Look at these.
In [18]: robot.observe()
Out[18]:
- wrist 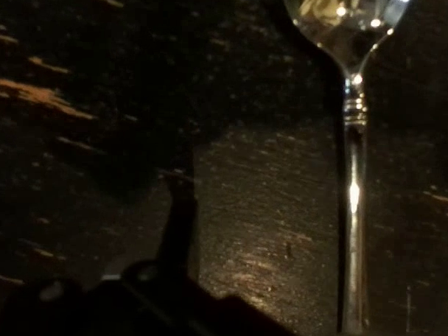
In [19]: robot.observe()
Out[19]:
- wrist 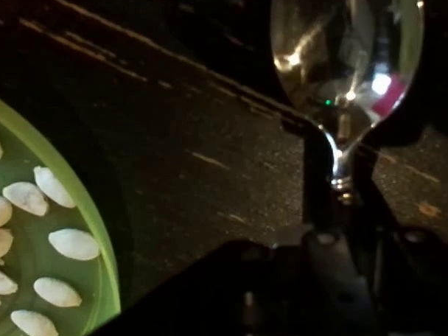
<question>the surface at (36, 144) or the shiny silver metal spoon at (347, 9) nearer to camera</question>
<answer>The shiny silver metal spoon at (347, 9).</answer>
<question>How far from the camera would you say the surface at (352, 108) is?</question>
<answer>About 6.1 in.</answer>
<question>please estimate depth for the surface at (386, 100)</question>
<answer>About 5.9 in.</answer>
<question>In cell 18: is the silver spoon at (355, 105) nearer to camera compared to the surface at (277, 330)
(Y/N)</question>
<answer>N.</answer>
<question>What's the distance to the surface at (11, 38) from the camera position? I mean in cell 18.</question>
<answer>About 6.6 in.</answer>
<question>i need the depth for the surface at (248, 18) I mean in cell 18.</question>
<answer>About 6.6 in.</answer>
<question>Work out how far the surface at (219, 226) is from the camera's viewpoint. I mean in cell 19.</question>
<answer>About 8.0 in.</answer>
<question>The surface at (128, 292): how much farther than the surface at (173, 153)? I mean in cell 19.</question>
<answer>About 1.3 in.</answer>
